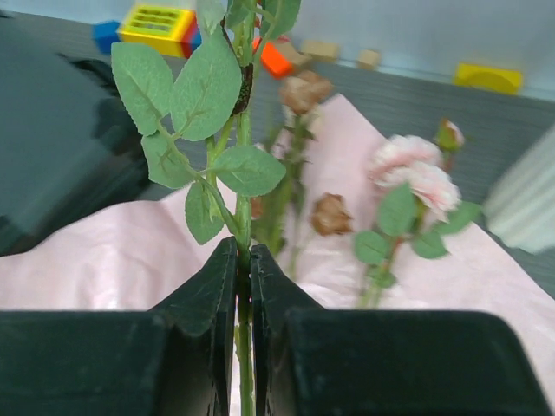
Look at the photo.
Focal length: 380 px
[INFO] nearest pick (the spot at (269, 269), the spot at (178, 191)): spot at (269, 269)
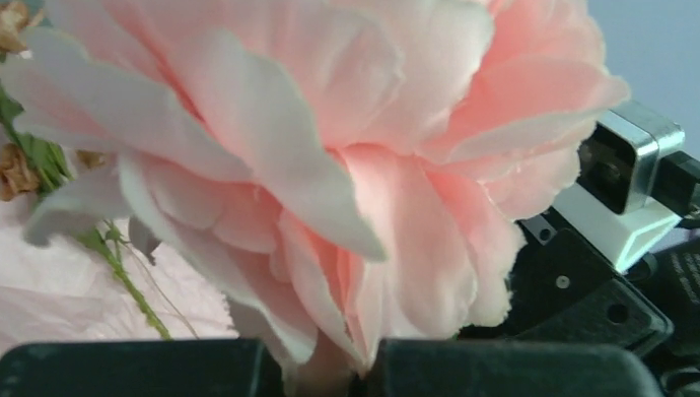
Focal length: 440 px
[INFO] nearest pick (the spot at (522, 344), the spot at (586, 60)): spot at (522, 344)
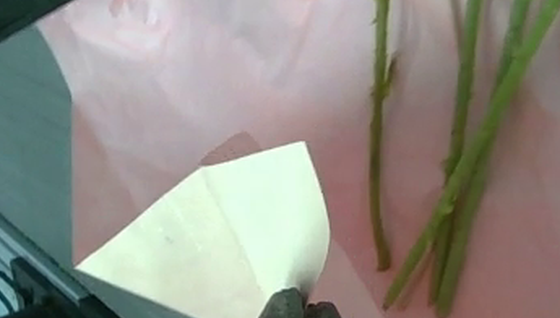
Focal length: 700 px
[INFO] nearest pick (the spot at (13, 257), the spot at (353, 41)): spot at (353, 41)
